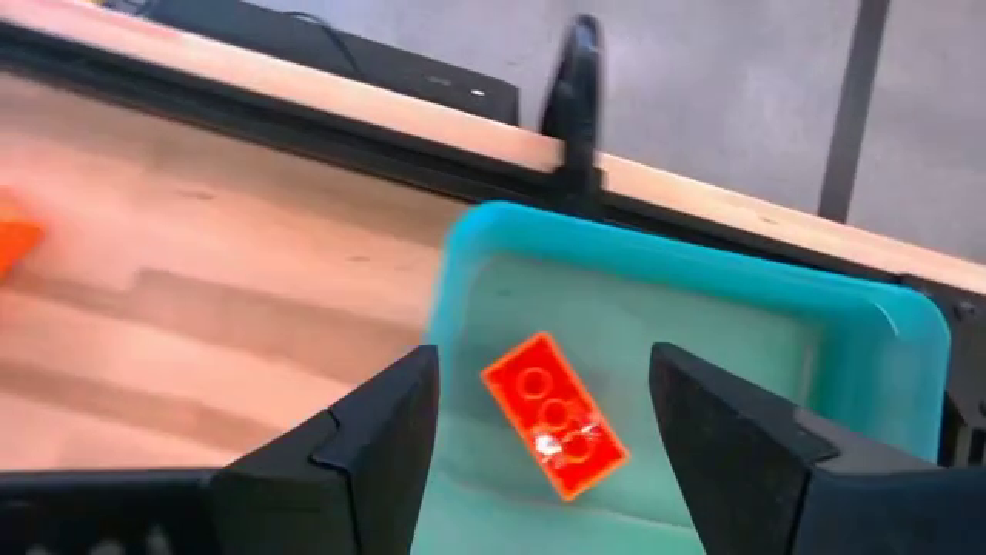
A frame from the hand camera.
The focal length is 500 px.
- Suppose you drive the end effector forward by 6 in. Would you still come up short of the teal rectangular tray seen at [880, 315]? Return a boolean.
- False
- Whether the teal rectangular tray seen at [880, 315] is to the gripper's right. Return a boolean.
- True
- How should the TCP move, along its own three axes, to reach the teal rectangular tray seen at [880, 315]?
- 5.6 in to the right, 1.2 in down, 3.5 in forward
